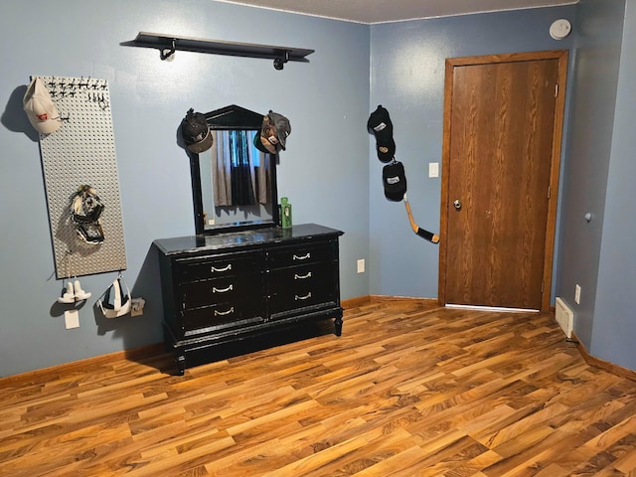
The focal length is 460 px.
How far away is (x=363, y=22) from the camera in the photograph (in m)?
3.68

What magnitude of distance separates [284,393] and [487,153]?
2.44 metres

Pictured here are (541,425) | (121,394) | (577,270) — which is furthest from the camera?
(577,270)

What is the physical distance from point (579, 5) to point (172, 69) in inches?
113

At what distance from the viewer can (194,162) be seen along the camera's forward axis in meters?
3.12

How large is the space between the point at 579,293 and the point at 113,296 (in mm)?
3081

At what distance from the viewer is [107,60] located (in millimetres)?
2801

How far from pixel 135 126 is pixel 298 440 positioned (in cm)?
213

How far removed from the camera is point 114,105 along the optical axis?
9.37 ft

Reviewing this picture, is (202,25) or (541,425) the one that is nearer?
(541,425)

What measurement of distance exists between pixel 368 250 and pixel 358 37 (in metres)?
1.77

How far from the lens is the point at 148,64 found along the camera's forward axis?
292 cm

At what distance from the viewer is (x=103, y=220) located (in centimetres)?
291

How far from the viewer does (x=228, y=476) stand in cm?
194

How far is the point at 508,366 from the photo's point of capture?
2.87 m

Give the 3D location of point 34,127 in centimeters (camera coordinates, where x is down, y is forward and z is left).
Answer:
(-63, 261, 161)

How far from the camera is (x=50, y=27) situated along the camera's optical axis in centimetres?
262

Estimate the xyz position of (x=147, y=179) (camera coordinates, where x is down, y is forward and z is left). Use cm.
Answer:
(-39, 301, 112)

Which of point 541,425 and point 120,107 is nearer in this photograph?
point 541,425

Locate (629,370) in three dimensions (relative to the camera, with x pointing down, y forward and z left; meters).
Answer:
(0.76, 2.65, -1.80)

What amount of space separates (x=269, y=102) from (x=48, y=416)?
2.42 metres

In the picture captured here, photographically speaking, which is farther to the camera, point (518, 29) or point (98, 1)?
point (518, 29)

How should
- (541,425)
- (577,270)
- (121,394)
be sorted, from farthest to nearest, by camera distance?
(577,270)
(121,394)
(541,425)
